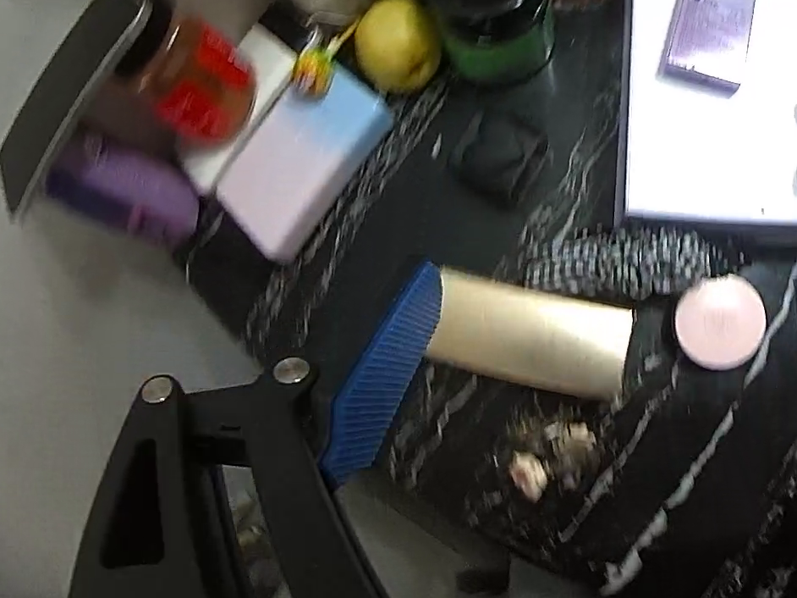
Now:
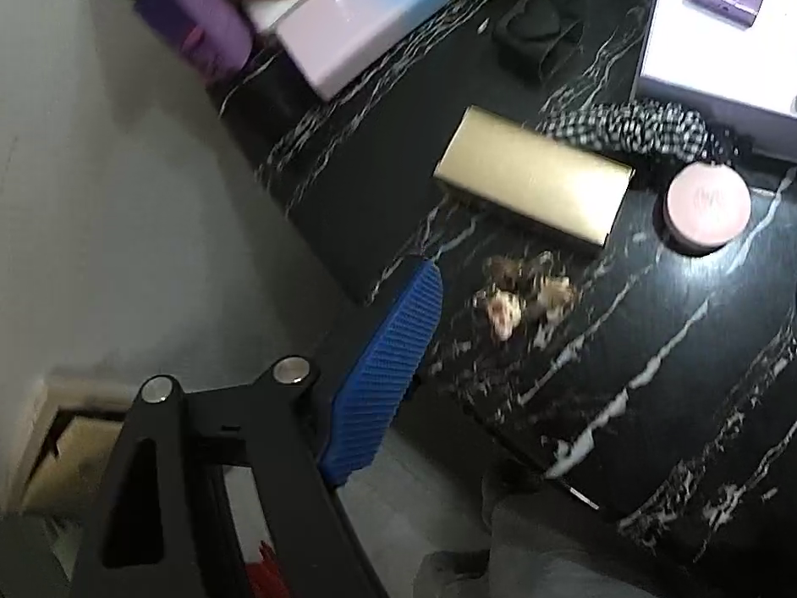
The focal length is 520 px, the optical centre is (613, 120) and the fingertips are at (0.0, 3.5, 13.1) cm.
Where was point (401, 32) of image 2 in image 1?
[349, 172]
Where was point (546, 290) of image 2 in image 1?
[567, 446]
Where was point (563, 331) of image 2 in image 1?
[591, 468]
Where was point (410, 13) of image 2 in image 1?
[353, 152]
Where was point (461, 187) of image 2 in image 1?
[458, 364]
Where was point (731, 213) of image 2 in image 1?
[745, 331]
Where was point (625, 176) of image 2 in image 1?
[627, 315]
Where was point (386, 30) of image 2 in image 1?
[331, 179]
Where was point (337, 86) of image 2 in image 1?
[295, 248]
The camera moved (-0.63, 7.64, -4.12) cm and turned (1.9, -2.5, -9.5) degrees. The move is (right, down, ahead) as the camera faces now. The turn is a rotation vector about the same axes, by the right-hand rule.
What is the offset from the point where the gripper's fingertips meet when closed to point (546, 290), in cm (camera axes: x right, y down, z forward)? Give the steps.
Same point in image 1: (567, 446)
Lens distortion: too large to triangulate
Depth ≈ 25.8 cm
Right of the camera ≈ -3.5 cm
Down from the camera ≈ 8.8 cm
Offset = (right, down, depth) − fingertips = (-3.5, 8.8, 25.8) − (0.0, 3.5, 13.1) = (-3.5, 5.3, 12.7) cm
Between the fingers? no
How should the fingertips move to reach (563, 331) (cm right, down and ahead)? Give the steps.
Same point in image 1: (591, 468)
Lens distortion: too large to triangulate
Depth ≈ 27.4 cm
Right of the camera ≈ -2.8 cm
Down from the camera ≈ 11.8 cm
Offset = (right, down, depth) − fingertips = (-2.8, 11.8, 27.4) − (0.0, 3.5, 13.1) = (-2.8, 8.3, 14.3) cm
Between the fingers? no
